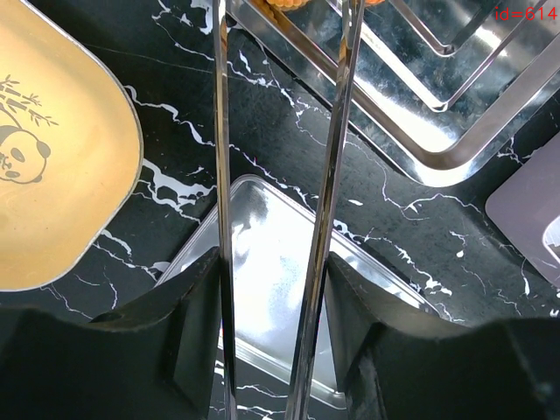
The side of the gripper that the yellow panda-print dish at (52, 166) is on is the left.
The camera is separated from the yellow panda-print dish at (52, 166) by 19.7 cm.
